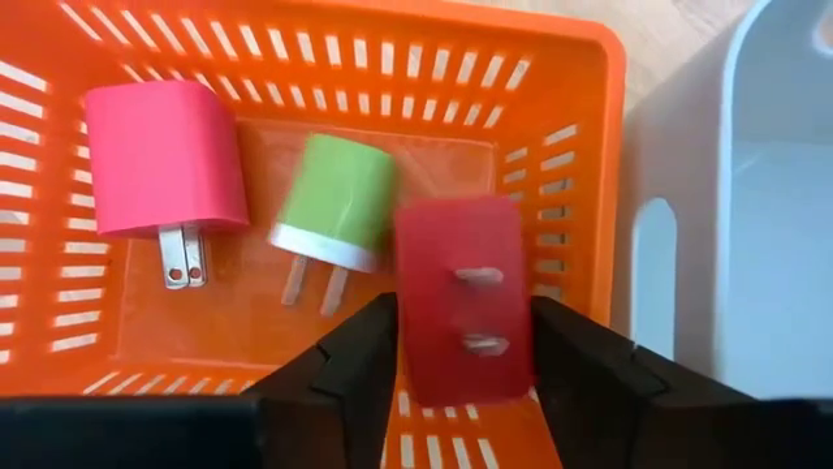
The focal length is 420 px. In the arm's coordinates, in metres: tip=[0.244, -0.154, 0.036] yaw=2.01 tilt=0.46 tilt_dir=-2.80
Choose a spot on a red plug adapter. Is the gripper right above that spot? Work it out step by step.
Red plug adapter: pixel (464, 313)
Spot straight below the gripper: (460, 309)
Offset right in the picture: about -0.002 m
Offset up in the picture: about 0.001 m
Picture right, in the arm's axes = (cos(yaw), sin(yaw)) = (cos(2.01), sin(2.01)) = (-0.425, 0.905)
Picture up, in the arm's axes = (-sin(yaw), cos(yaw)) = (-0.905, -0.425)
Move = offset right * picture right + offset up * picture up = -0.002 * (-0.425, 0.905) + 0.001 * (-0.905, -0.425) = (0.000, -0.002) m
New position = tip + move = (0.244, -0.154) + (0.000, -0.002) = (0.244, -0.156) m
Length of the move = sqrt(0.000^2 + (-0.002)^2) = 0.002 m
Lined up (within 0.02 m)? 0.002 < 0.02, so yes
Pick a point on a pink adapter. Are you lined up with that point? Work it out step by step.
Pink adapter: pixel (164, 164)
Spot straight below the gripper: (460, 309)
Offset right in the picture: about -0.077 m
Offset up in the picture: about 0.037 m
Picture right, in the arm's axes = (cos(yaw), sin(yaw)) = (cos(2.01), sin(2.01)) = (-0.425, 0.905)
Picture up, in the arm's axes = (-sin(yaw), cos(yaw)) = (-0.905, -0.425)
Move = offset right * picture right + offset up * picture up = -0.077 * (-0.425, 0.905) + 0.037 * (-0.905, -0.425) = (-0.001, -0.085) m
New position = tip + move = (0.244, -0.154) + (-0.001, -0.085) = (0.243, -0.239) m
Length of the move = sqrt((-0.001)^2 + (-0.085)^2) = 0.085 m
Lined up (within 0.02 m)? 0.085 >= 0.02, so no
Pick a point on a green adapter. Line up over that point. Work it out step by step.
Green adapter: pixel (336, 202)
Spot straight below the gripper: (460, 309)
Offset right in the picture: about -0.033 m
Offset up in the picture: about 0.029 m
Picture right, in the arm's axes = (cos(yaw), sin(yaw)) = (cos(2.01), sin(2.01)) = (-0.425, 0.905)
Picture up, in the arm's axes = (-sin(yaw), cos(yaw)) = (-0.905, -0.425)
Move = offset right * picture right + offset up * picture up = -0.033 * (-0.425, 0.905) + 0.029 * (-0.905, -0.425) = (-0.012, -0.042) m
New position = tip + move = (0.244, -0.154) + (-0.012, -0.042) = (0.232, -0.196) m
Length of the move = sqrt((-0.012)^2 + (-0.042)^2) = 0.044 m
Lined up already (within 0.02 m)? 0.044 >= 0.02, so no
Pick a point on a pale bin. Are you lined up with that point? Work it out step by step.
Pale bin: pixel (768, 196)
Spot straight below the gripper: (460, 309)
Offset right in the picture: about 0.126 m
Offset up in the picture: about 0.039 m
Picture right, in the arm's axes = (cos(yaw), sin(yaw)) = (cos(2.01), sin(2.01)) = (-0.425, 0.905)
Picture up, in the arm's axes = (-sin(yaw), cos(yaw)) = (-0.905, -0.425)
Move = offset right * picture right + offset up * picture up = 0.126 * (-0.425, 0.905) + 0.039 * (-0.905, -0.425) = (-0.089, 0.097) m
New position = tip + move = (0.244, -0.154) + (-0.089, 0.097) = (0.155, -0.057) m
Length of the move = sqrt((-0.089)^2 + 0.097^2) = 0.132 m
Lined up (within 0.02 m)? 0.132 >= 0.02, so no
